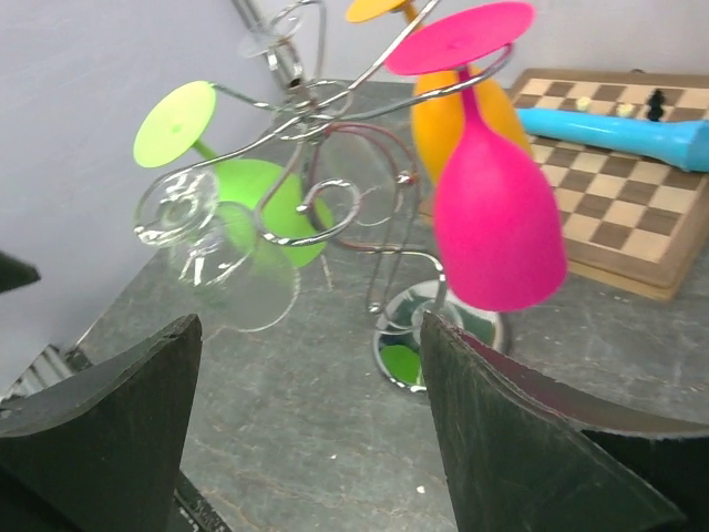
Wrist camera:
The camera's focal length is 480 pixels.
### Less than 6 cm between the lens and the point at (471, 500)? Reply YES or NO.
NO

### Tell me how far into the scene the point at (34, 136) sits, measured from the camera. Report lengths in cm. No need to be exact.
about 72 cm

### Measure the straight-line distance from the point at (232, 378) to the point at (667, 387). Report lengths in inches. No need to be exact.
about 18 in

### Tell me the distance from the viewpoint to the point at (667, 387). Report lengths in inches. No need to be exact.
about 17 in

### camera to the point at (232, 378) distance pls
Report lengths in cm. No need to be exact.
about 62 cm

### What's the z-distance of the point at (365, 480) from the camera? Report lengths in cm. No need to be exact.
about 48 cm

